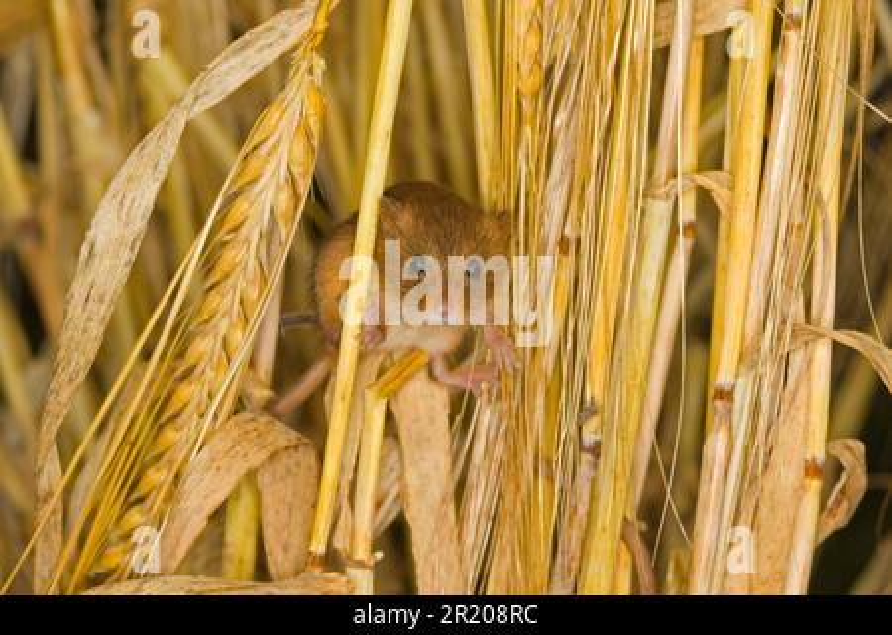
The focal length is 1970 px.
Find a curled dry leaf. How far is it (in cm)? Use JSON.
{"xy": [228, 586], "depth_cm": 31.9}
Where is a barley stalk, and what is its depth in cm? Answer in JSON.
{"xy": [213, 324], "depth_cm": 31.7}
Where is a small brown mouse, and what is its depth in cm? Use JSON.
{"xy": [419, 253], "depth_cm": 37.6}
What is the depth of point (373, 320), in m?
0.366
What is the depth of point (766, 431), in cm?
32.2
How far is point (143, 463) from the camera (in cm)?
31.9
